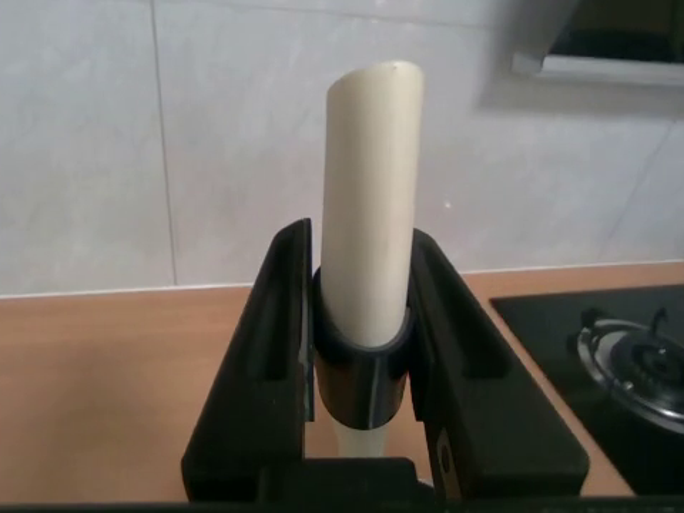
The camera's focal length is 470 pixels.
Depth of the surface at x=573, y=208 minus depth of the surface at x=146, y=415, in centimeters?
32.9
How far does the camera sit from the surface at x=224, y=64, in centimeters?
55.5
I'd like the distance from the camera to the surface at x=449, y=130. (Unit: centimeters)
68.4
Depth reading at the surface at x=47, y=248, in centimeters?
64.5
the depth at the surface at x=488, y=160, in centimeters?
73.7
